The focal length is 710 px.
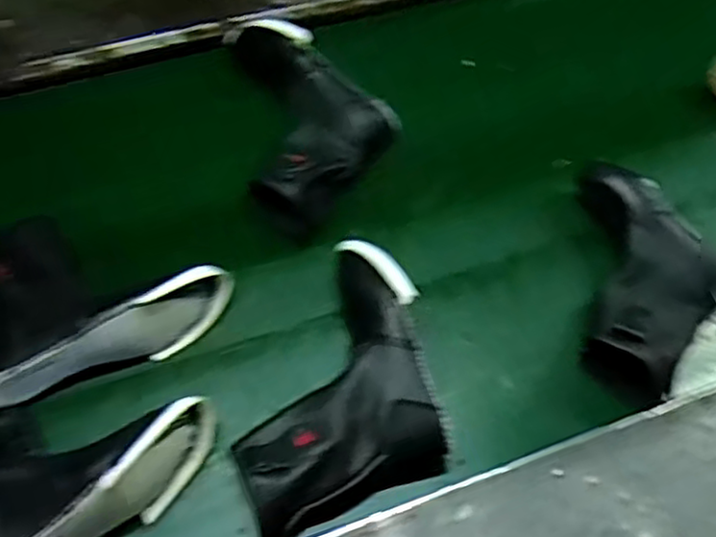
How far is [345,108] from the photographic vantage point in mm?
1017

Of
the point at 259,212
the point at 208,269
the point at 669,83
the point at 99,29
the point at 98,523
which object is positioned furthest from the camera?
the point at 669,83

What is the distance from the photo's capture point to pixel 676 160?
117.0 cm

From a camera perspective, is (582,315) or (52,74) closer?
(582,315)

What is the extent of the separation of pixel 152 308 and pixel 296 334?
0.186 metres

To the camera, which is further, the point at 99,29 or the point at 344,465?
the point at 99,29

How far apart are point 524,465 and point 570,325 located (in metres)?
0.243

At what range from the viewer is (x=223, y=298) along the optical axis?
917 mm

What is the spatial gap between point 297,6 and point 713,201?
0.729 metres

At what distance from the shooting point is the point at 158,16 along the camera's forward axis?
113.1 centimetres

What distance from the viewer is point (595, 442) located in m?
0.798

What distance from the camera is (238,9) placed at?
1.144 metres

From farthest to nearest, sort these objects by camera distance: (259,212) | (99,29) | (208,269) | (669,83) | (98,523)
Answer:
1. (669,83)
2. (99,29)
3. (259,212)
4. (208,269)
5. (98,523)

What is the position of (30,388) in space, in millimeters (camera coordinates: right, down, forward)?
(-371, 136, 811)

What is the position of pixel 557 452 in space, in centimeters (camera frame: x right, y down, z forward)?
(22.4, 20.7, 79.2)

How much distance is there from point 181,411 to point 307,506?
0.560ft

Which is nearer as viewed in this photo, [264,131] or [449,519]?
[449,519]

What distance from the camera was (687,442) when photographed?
2.655 ft

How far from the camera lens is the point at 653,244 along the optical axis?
36.23 inches

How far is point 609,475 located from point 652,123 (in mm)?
914

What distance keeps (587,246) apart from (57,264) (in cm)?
71.3

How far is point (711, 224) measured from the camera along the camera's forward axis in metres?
1.110

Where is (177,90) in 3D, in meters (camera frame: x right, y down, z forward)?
(-0.262, -0.257, 1.037)
